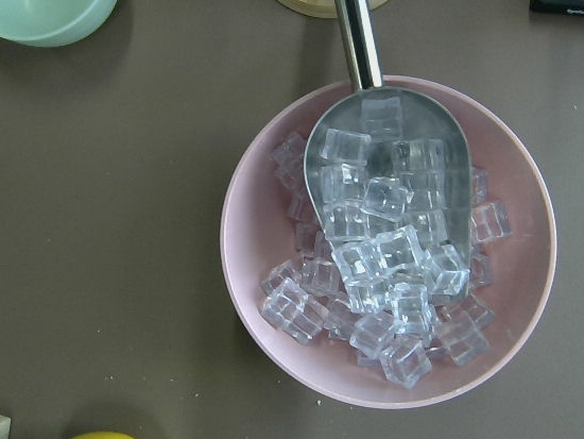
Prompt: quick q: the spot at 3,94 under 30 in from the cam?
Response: yes

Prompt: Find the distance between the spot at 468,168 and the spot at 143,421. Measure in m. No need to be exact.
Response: 0.32 m

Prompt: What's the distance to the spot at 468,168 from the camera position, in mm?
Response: 282 mm

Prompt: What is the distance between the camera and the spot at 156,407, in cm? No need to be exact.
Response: 40 cm

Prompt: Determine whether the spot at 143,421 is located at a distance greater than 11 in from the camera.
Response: yes

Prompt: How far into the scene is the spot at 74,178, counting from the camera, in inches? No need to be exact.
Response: 16 in

